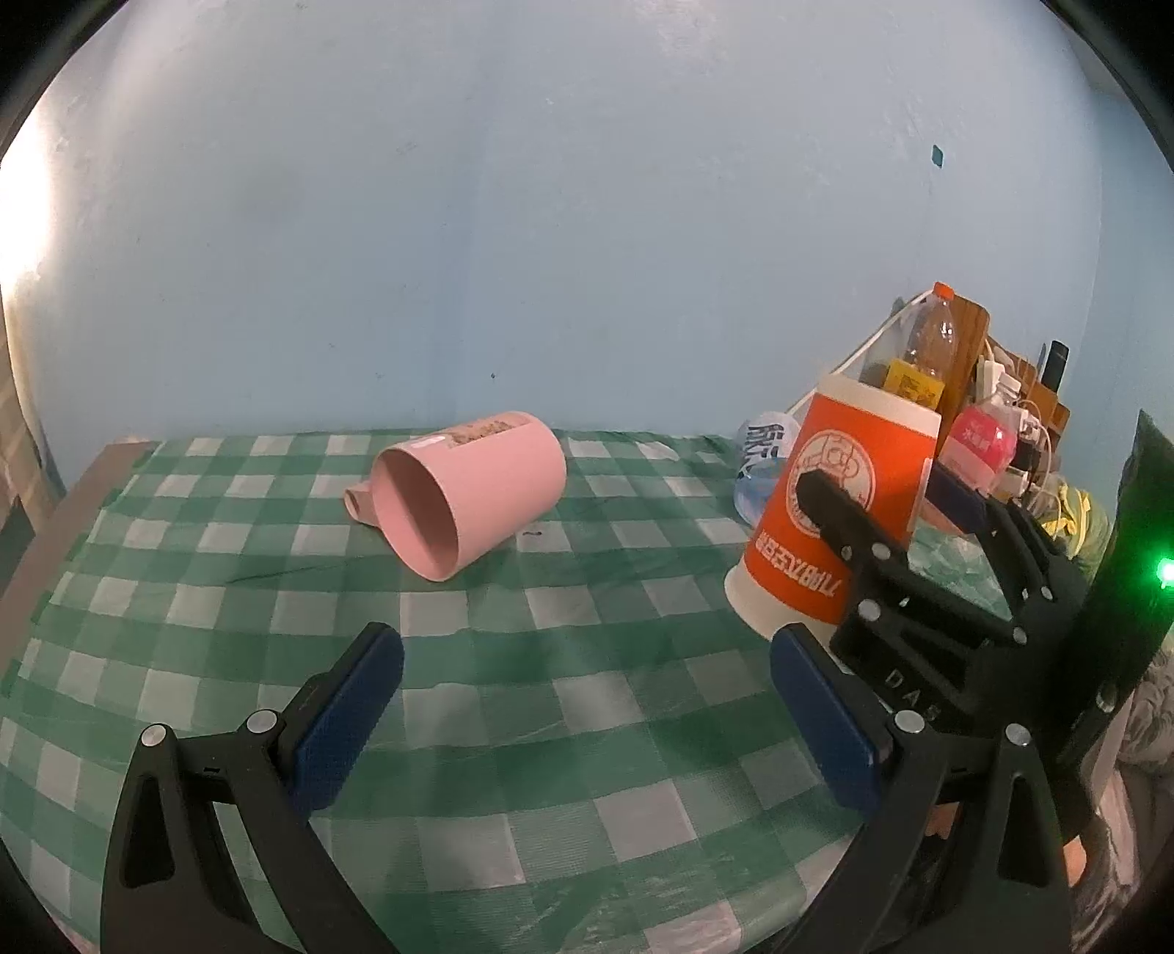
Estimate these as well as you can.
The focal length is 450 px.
The longest visible dimension of the pink cup at (x=462, y=488) is 112 millimeters.
The real width of the pink cup at (x=462, y=488) is roughly 65 millimeters.
Between the pink cup at (x=462, y=488) and the green checked cloth, the object deeper in the scene is the pink cup.
